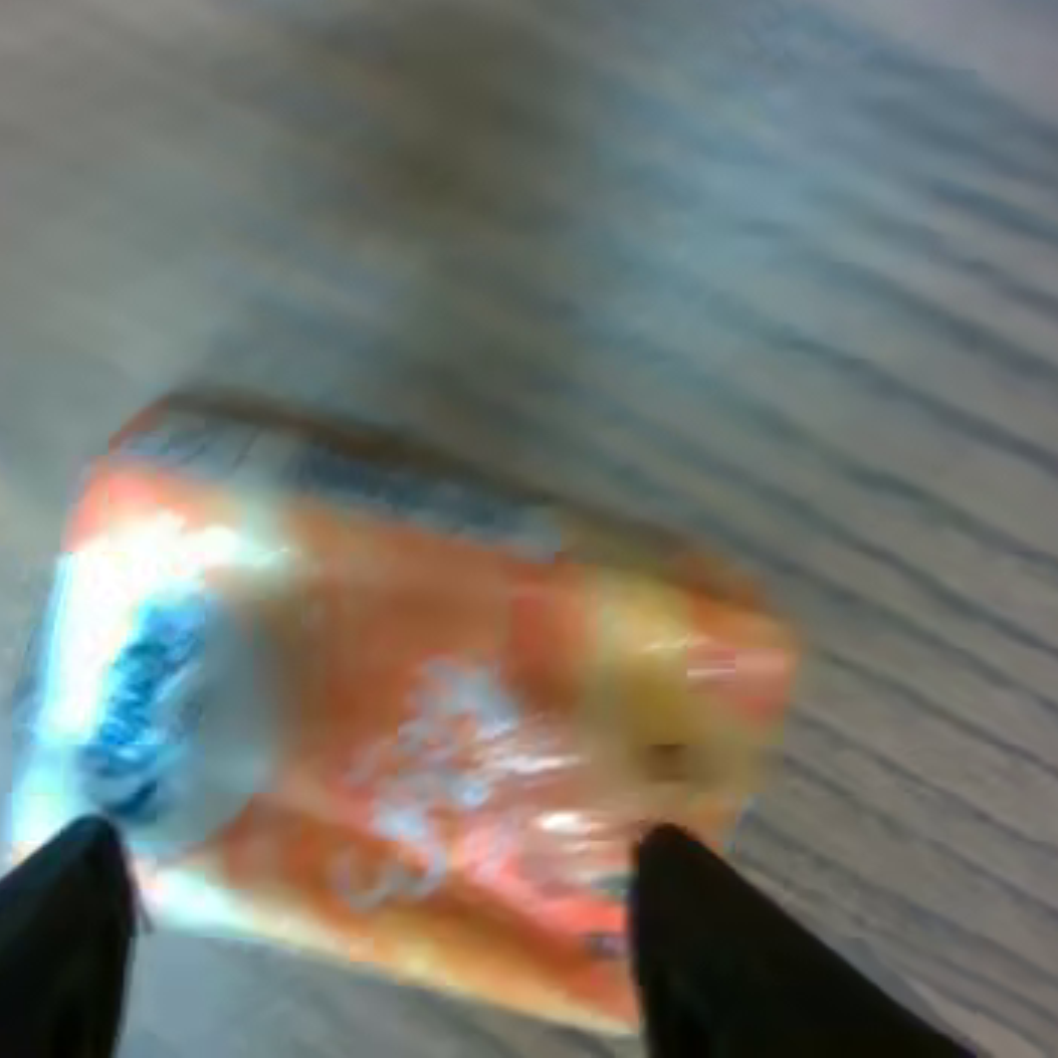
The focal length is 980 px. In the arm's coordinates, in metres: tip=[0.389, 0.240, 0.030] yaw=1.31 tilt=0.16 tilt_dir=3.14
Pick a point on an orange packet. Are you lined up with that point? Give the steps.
Orange packet: pixel (399, 743)
Where the gripper would land: (391, 824)
Offset right in the picture ≈ 0.001 m
Offset up in the picture ≈ 0.009 m
Picture right, in the arm's axes = (cos(yaw), sin(yaw)) = (cos(1.31), sin(1.31)) = (0.258, 0.966)
Picture up, in the arm's axes = (-sin(yaw), cos(yaw)) = (-0.966, 0.258)
Move = offset right · picture right + offset up · picture up = 0.001 · (0.258, 0.966) + 0.009 · (-0.966, 0.258) = (-0.008, 0.003) m
Goal = tip + move = (0.389, 0.240) + (-0.008, 0.003) = (0.381, 0.243) m
Distance to move = √((-0.008)² + 0.003²) = 0.009 m
Lined up (within 0.02 m)? 0.009 < 0.02, so yes
